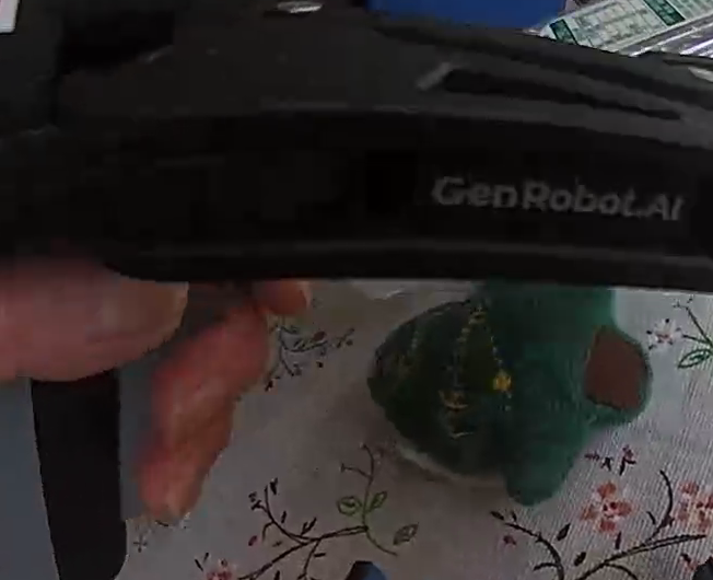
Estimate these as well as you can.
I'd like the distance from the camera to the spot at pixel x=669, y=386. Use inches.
About 5.4 in
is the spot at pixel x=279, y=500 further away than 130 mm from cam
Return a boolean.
True
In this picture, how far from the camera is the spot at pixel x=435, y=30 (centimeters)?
About 8.4 cm
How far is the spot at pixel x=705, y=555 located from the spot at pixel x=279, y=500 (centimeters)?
About 11.7 cm
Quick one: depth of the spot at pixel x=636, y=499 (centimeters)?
About 12.4 cm
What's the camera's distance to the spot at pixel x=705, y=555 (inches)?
About 4.3 in
